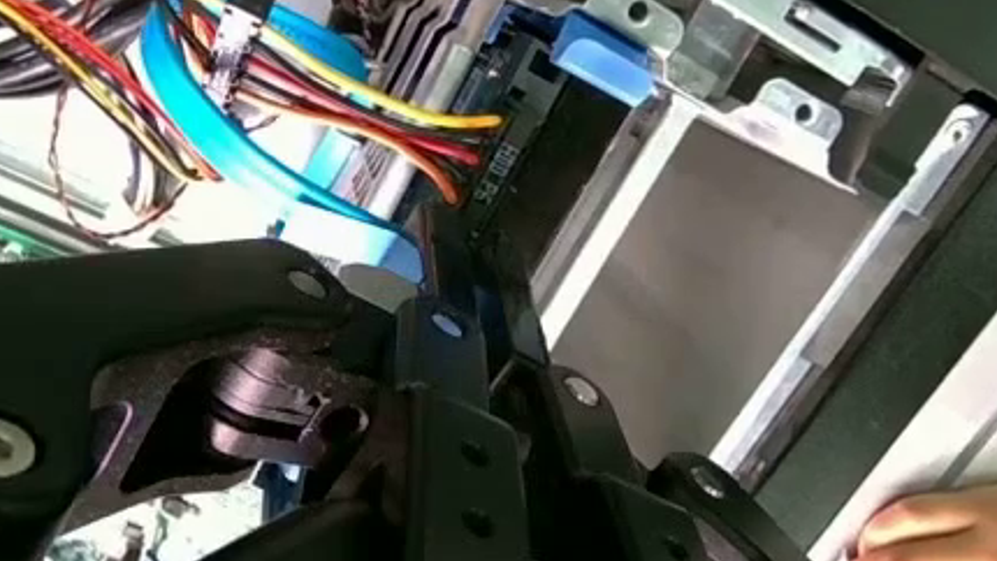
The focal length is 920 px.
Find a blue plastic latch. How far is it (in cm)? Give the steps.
Location: (599, 56)
Edges: (559, 35), (653, 84)
Size in the image = sqrt((653 - 559)^2 + (84 - 35)^2) = 106 px
Real size: about 1.7 cm
Distance = focal length * real size / size in the image = 920 * 1.7 / 106 = 14.8 cm
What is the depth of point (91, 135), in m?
0.296
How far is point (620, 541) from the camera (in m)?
0.093
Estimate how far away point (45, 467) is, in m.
0.070
